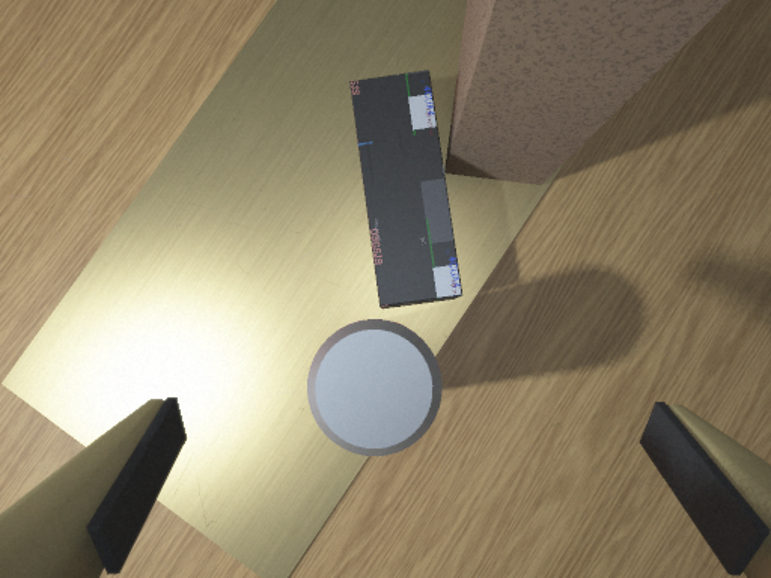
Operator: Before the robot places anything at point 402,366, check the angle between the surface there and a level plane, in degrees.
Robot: 0 deg
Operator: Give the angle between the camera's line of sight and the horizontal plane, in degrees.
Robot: 85 deg
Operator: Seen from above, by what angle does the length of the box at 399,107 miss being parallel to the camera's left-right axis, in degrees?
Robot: 82 deg
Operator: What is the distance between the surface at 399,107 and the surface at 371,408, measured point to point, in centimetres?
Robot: 19 cm
